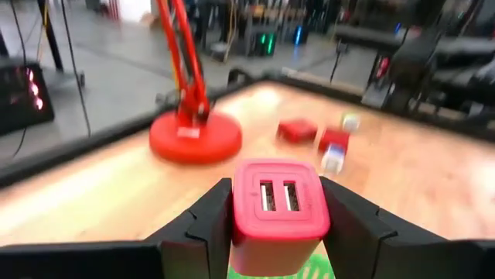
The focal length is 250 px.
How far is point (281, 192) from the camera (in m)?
0.077
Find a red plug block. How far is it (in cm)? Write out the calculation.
Position in the image: (298, 130)
Endpoints: (278, 130), (316, 130)
Apparent span = 316 − 278 = 38 px
Physical span ≈ 6.8 cm
Distance = focal length × physical span ÷ apparent span = 250 × 6.8 ÷ 38 = 44.7 cm
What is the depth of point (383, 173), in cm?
38.8
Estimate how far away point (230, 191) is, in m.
0.091
